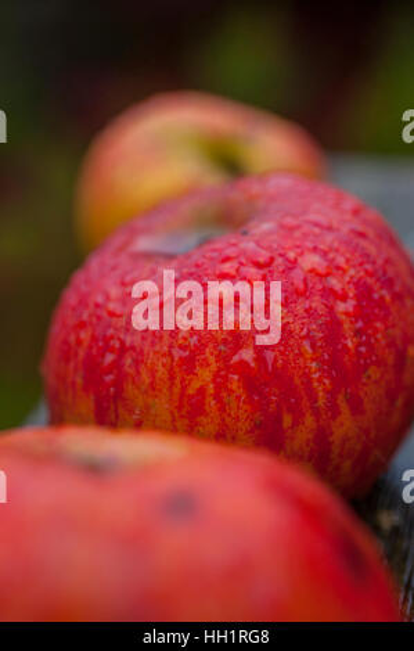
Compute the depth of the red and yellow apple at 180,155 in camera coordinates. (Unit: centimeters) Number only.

46.4

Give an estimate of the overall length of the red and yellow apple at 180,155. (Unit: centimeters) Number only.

6.9

